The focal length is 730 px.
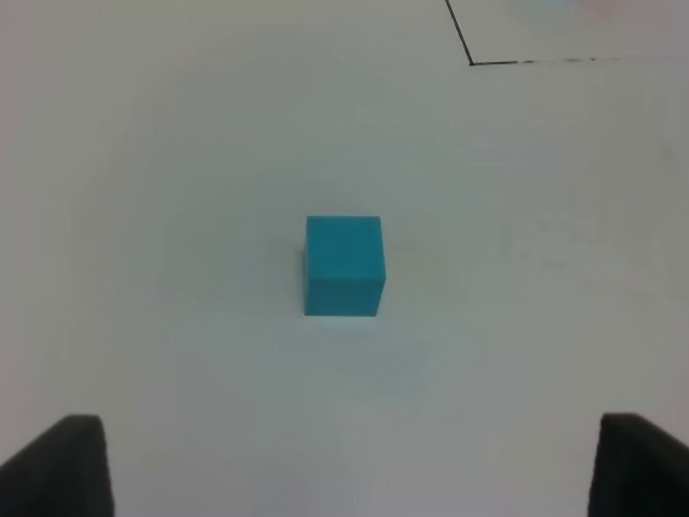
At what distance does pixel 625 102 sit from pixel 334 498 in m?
0.364

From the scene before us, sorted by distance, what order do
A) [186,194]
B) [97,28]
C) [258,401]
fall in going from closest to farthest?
[258,401] → [186,194] → [97,28]

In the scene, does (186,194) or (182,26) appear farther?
(182,26)

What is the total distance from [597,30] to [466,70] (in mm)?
128

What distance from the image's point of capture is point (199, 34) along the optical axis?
523 mm

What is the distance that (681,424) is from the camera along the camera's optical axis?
15.14 inches

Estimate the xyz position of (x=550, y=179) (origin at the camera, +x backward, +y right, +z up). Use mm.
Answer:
(-482, 134, 52)

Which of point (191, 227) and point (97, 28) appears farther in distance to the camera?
point (97, 28)

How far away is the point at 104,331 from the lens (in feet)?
1.225

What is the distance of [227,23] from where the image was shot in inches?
21.04

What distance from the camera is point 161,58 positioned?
50.3 cm

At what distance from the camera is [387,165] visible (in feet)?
1.544

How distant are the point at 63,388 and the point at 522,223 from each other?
10.91 inches

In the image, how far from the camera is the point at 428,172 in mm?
471

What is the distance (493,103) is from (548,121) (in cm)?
4.0

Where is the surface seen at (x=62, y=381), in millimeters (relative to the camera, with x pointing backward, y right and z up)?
(-355, -135, -59)

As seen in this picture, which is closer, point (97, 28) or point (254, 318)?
point (254, 318)

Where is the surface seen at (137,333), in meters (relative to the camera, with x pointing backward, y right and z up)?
(-0.375, -0.105, -0.038)

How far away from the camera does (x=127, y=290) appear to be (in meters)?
0.390

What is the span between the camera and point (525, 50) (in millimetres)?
560

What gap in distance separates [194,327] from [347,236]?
0.303ft

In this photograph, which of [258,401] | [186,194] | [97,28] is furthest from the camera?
[97,28]

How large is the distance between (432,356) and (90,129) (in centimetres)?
25.1
